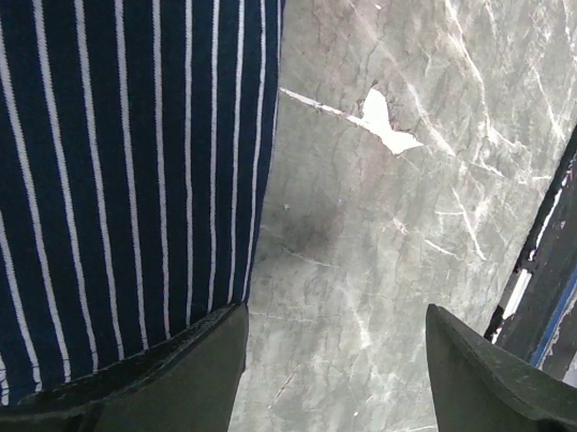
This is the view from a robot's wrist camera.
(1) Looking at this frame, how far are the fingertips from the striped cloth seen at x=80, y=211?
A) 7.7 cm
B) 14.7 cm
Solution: A
